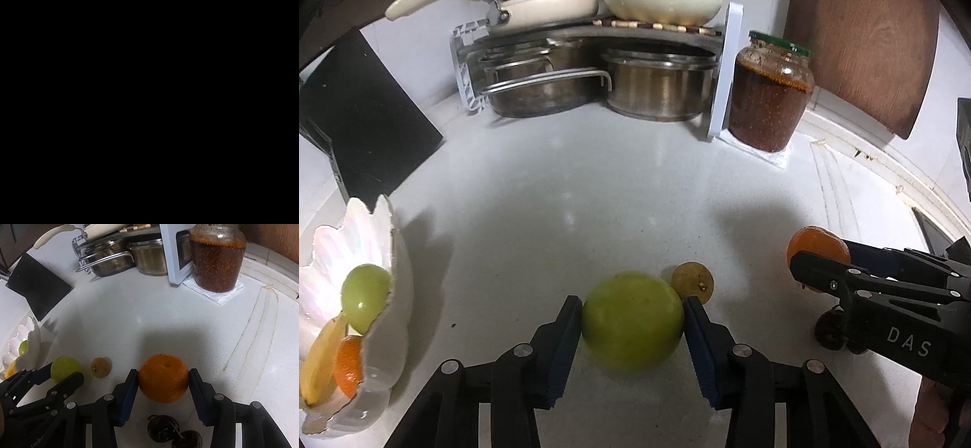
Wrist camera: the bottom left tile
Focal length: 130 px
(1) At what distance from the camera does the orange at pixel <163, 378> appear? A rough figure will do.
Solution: About 4 inches from the camera.
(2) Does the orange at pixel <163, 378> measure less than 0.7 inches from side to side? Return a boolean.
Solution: false
